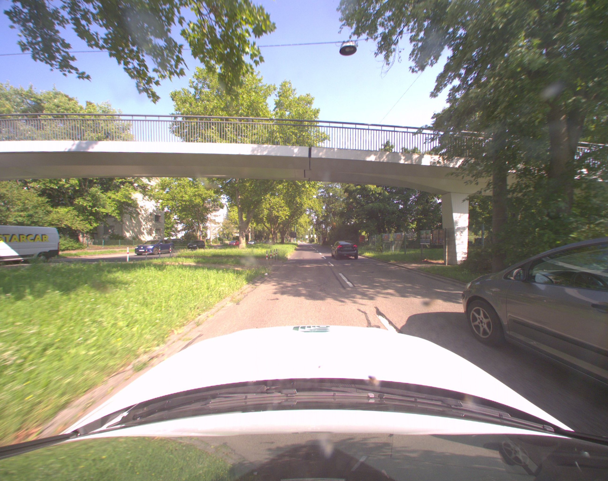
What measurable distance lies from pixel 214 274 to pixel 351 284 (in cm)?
456

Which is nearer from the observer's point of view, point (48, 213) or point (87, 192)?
point (48, 213)

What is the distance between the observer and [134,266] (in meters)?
9.02

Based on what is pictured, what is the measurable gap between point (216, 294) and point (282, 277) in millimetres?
4151

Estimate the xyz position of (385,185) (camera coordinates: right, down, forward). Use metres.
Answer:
(4.90, -3.31, 14.34)

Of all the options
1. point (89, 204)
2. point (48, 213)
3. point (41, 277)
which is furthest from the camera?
point (89, 204)

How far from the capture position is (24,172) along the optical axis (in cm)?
1232

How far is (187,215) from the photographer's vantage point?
1508 inches

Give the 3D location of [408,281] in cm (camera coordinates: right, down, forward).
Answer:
(361, 149, 818)

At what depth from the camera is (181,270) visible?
8.36m

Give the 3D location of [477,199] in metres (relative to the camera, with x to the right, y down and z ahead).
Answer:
(5.57, -1.27, 7.50)

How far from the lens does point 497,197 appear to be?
24.8 ft

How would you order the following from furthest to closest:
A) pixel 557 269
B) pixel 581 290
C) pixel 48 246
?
pixel 48 246
pixel 557 269
pixel 581 290

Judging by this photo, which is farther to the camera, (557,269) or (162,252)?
(162,252)

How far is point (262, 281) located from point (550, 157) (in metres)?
9.24

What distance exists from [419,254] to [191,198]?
35376 millimetres

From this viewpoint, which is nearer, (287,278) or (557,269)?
(557,269)

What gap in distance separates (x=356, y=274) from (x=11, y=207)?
29989 mm

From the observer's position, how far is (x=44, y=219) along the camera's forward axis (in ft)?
70.6

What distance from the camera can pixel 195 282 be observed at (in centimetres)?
621

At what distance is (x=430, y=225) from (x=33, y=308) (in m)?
29.4

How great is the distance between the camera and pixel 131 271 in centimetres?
766

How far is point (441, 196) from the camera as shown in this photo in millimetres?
12721
